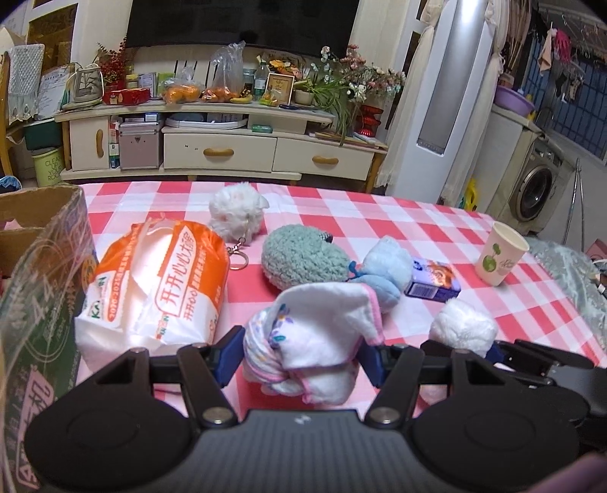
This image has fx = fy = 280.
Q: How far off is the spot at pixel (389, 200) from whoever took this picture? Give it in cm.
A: It's about 50.2 cm away.
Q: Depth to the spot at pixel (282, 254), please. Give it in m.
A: 0.241 m from the camera.
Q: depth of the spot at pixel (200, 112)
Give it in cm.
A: The depth is 109.7 cm.
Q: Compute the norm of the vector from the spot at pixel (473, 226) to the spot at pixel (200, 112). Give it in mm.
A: roughly 1182 mm
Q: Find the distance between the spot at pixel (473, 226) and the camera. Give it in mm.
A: It's 520 mm away.
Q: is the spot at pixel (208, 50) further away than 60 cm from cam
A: yes
